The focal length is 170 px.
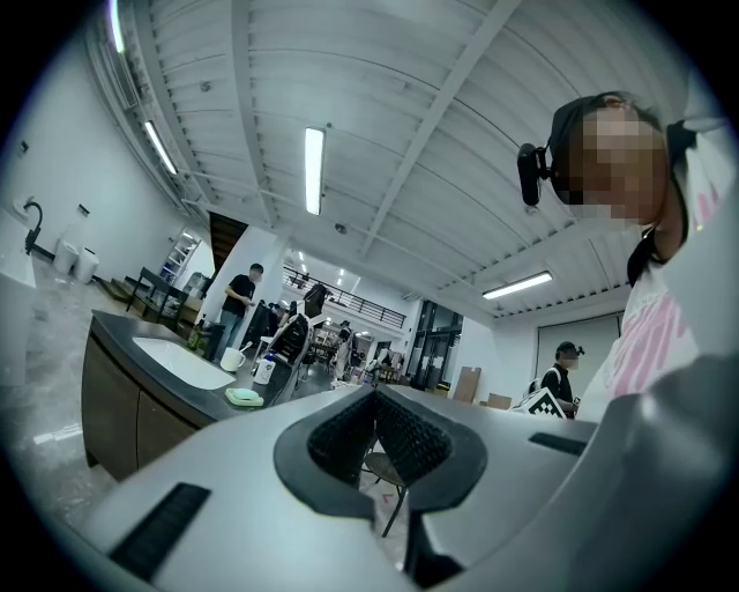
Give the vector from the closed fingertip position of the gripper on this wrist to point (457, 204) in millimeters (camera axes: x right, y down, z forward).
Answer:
(986, -1141, 1625)

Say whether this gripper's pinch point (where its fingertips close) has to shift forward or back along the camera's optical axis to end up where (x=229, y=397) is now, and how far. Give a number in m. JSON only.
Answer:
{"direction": "forward", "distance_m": 0.313}

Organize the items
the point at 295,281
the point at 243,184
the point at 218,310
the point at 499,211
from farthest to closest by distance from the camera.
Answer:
the point at 295,281 > the point at 218,310 > the point at 243,184 > the point at 499,211

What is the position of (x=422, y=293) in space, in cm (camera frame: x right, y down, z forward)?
(106.9, -11.5, 357.7)

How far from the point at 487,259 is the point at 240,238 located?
459.5cm

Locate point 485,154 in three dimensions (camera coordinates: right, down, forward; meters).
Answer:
(1.020, -1.290, 1.116)

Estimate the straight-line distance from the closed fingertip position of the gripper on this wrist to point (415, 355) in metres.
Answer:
5.84

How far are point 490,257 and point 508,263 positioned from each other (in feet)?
0.97

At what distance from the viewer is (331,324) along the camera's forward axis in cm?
486.5

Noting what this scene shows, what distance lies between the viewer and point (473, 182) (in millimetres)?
1413

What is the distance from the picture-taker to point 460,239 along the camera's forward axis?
7.287 feet

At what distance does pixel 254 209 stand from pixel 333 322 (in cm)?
343.4

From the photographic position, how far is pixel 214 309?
2602 millimetres

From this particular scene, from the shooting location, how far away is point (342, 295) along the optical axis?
509.0 cm

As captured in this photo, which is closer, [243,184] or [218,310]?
[243,184]

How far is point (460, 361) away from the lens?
14.778ft

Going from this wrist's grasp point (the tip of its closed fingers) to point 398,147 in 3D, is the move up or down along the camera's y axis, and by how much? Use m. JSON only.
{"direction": "up", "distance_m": 1.525}

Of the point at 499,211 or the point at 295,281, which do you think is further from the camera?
the point at 295,281

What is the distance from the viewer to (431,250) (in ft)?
8.72

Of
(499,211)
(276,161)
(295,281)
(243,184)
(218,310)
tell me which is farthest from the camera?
(295,281)

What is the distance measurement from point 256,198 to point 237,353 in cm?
324.8

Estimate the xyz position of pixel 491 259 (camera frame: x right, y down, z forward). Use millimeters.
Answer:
(1821, -593, 2303)

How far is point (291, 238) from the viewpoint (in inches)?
126.01

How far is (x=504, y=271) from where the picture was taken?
2349mm

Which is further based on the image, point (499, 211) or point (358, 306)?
point (358, 306)

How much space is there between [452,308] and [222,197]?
5669mm

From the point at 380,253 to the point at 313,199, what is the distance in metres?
1.60
